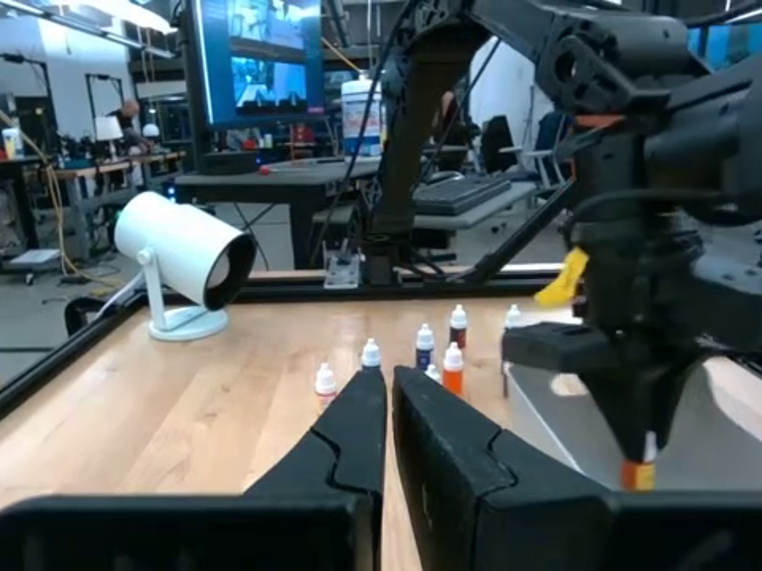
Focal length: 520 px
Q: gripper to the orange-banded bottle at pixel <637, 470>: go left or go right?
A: right
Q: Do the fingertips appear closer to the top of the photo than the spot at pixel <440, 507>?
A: yes
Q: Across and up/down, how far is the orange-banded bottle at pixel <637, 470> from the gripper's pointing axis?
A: 0.166 m right, then 0.146 m down
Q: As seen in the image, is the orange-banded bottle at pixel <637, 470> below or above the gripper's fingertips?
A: below
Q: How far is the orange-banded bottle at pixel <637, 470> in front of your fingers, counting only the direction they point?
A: around 0.149 m
